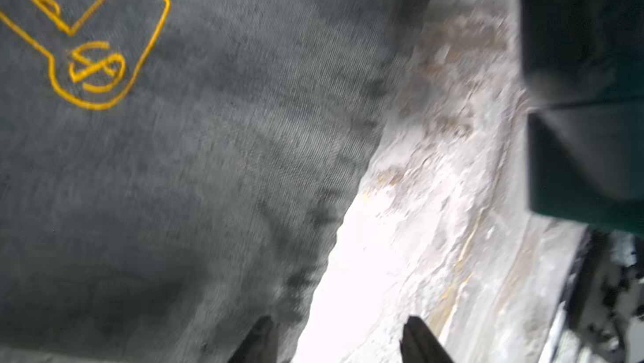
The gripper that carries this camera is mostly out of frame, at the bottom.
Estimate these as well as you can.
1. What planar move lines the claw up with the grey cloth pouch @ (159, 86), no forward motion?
73 millimetres left, then 62 millimetres up
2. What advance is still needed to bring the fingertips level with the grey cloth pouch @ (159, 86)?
Approx. 56 millimetres
